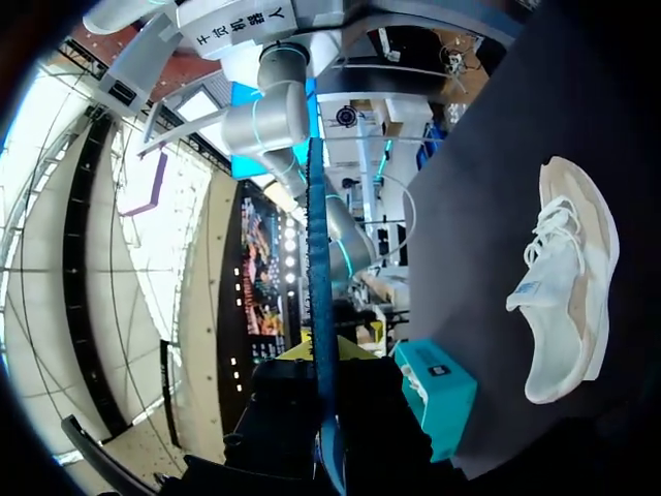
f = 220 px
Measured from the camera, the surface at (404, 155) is 3.2 m away.
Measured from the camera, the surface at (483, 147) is 0.3 m away.
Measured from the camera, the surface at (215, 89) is 2.0 m away.
